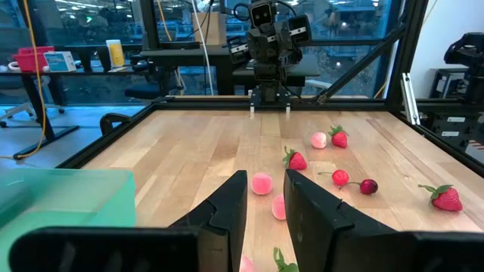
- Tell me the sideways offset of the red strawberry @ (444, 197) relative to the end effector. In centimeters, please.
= 25.9 right
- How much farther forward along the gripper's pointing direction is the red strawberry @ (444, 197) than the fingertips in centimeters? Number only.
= 18.4
